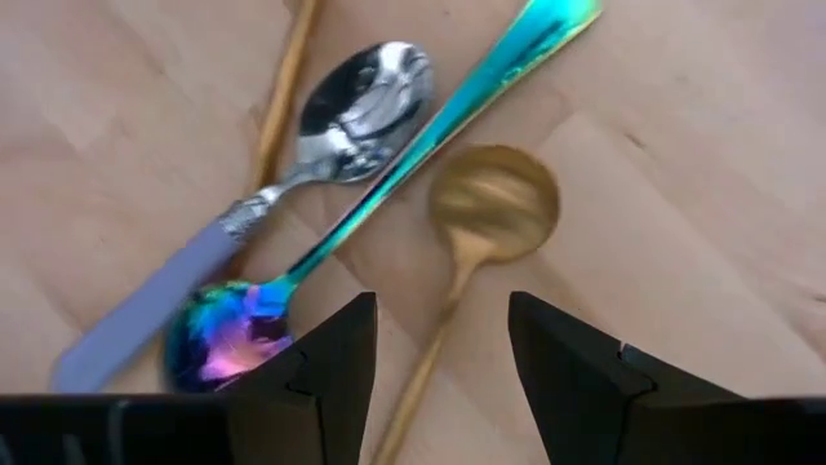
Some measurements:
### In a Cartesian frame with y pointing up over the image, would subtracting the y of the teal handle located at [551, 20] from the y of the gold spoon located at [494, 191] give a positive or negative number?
negative

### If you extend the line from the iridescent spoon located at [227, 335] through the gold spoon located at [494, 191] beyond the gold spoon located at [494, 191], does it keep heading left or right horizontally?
right

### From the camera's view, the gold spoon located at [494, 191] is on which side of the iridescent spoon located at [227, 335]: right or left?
right

